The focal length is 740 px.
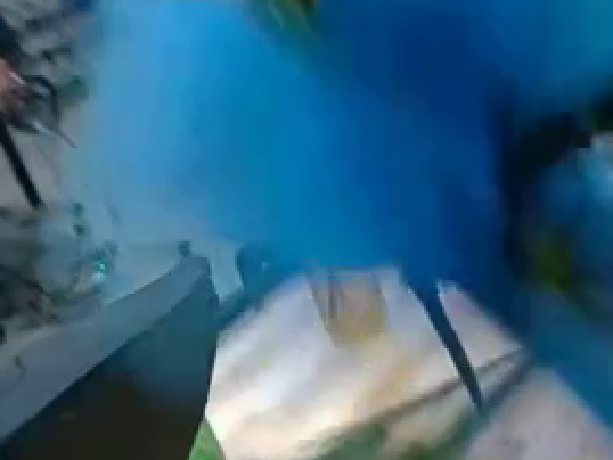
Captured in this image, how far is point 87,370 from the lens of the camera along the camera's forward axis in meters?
0.075

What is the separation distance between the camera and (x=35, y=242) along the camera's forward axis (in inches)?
139.99

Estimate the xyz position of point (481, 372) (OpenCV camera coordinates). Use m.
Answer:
(0.141, 0.113, 0.587)

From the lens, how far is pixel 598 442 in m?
0.493

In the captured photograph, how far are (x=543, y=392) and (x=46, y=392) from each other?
0.533 metres

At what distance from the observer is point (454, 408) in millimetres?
562

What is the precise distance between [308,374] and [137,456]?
591 millimetres

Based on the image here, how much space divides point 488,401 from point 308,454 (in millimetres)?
142

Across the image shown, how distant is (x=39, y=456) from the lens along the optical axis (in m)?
0.067

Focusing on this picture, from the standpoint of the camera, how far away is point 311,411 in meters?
0.623

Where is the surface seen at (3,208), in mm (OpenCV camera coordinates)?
(-1508, -121, 3919)

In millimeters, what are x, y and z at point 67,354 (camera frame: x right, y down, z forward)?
(-24, 12, 79)

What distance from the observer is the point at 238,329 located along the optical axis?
0.774m

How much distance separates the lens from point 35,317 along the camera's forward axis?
2.949 metres

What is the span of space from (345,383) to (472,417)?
5.07 inches

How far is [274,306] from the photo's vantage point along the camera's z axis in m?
0.793
